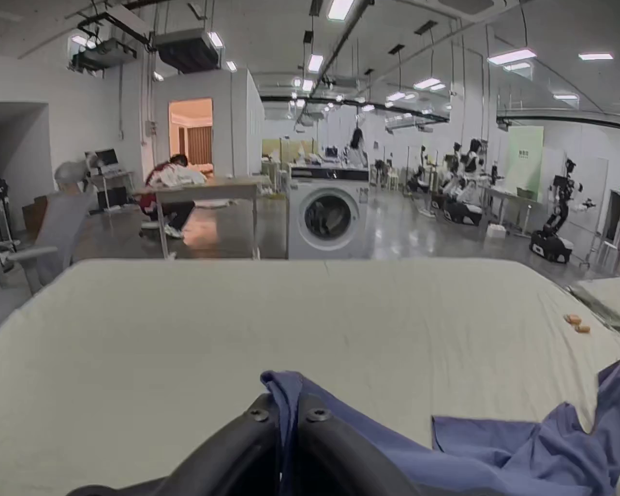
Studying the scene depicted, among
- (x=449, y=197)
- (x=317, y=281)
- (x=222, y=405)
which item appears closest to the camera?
(x=222, y=405)

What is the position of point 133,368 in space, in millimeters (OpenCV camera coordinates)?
(-335, 223, 414)

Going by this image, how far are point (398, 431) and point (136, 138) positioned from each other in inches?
271.94

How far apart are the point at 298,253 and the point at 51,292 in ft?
5.492

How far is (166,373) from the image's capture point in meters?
0.417

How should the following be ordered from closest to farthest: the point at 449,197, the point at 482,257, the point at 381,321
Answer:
the point at 381,321 < the point at 482,257 < the point at 449,197

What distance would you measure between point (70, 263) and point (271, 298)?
3.560 feet

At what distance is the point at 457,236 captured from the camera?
3.792 m

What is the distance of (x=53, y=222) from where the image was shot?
3.470 ft

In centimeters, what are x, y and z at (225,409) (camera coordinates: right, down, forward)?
(-13.1, 25.2, 36.4)

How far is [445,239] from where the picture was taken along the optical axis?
3553 mm

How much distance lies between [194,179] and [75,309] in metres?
1.540

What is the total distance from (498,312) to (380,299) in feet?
1.211

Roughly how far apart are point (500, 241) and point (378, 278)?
408.8cm

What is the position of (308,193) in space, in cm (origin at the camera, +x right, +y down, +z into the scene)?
(-1.0, -39.5, 196.0)

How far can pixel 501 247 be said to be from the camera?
347.6 centimetres

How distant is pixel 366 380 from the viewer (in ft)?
1.460

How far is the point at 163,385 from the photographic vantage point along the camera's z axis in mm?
389

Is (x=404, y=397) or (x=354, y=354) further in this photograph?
(x=354, y=354)

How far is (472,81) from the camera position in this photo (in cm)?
549.6

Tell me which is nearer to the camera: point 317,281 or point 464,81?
point 317,281

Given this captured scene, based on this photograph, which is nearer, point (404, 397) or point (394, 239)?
point (404, 397)

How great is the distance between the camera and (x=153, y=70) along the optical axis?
16.840ft
